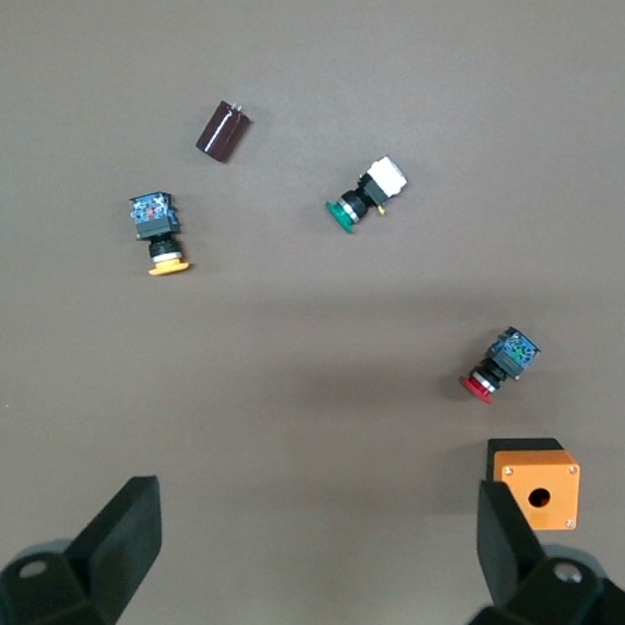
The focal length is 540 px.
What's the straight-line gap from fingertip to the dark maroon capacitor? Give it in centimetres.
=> 42.8 centimetres
